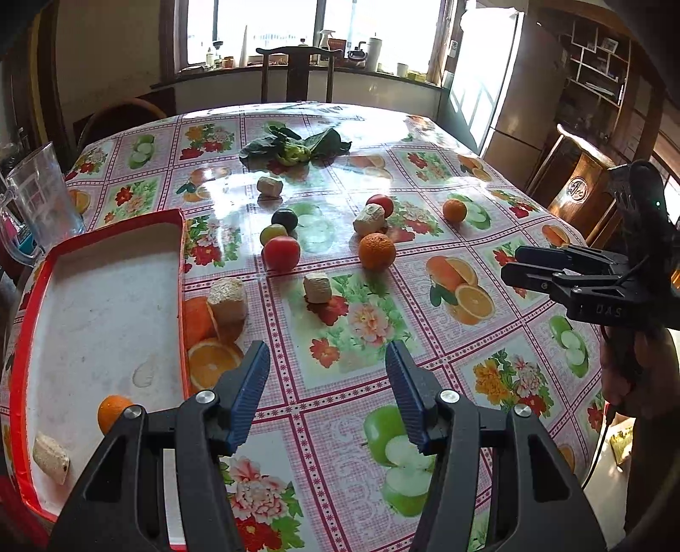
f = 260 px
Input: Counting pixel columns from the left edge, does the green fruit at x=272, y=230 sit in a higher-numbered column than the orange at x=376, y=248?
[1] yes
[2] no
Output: 2
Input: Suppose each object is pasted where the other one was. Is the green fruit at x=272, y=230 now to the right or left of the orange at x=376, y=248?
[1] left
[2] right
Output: 2
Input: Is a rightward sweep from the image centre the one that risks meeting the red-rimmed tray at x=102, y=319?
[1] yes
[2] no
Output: 2
